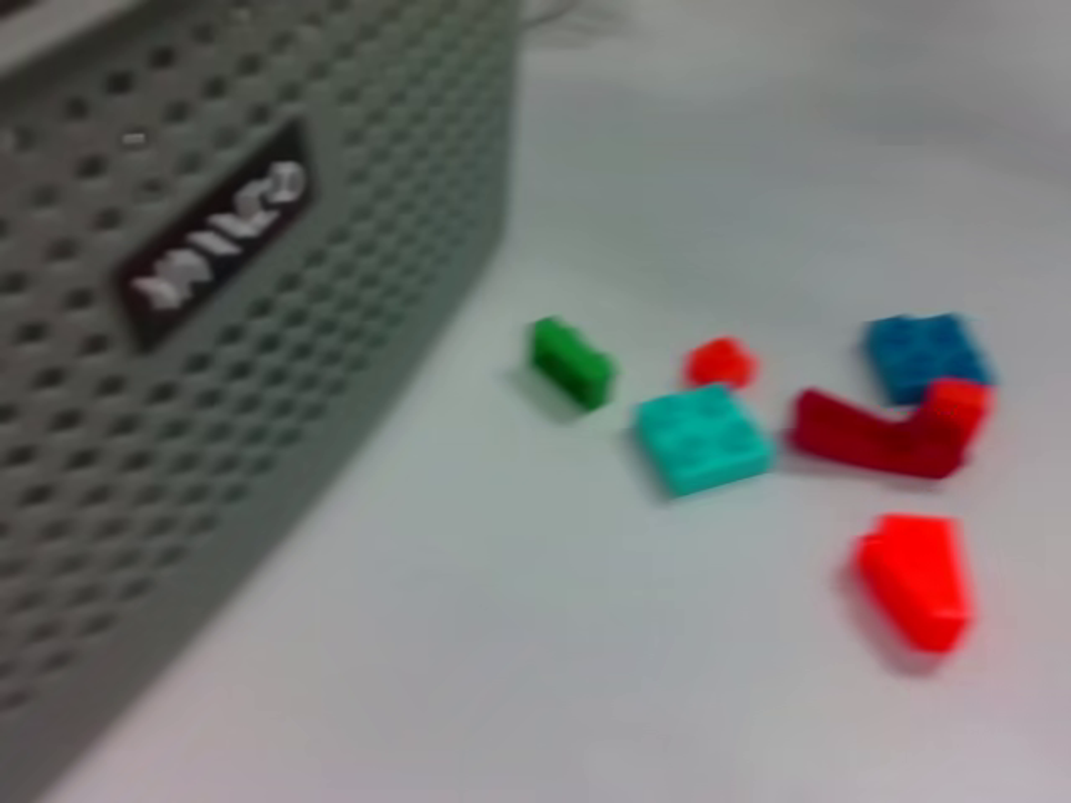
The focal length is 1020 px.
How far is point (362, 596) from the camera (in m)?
0.270
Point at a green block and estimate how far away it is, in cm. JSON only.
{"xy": [563, 358], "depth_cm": 31.8}
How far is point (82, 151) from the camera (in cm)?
16.5
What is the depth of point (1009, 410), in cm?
32.3
